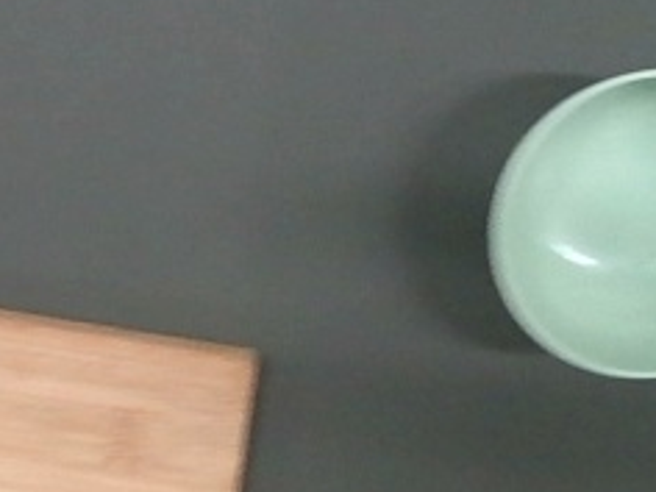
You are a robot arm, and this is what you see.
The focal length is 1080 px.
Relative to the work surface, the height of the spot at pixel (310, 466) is 0.0 inches.
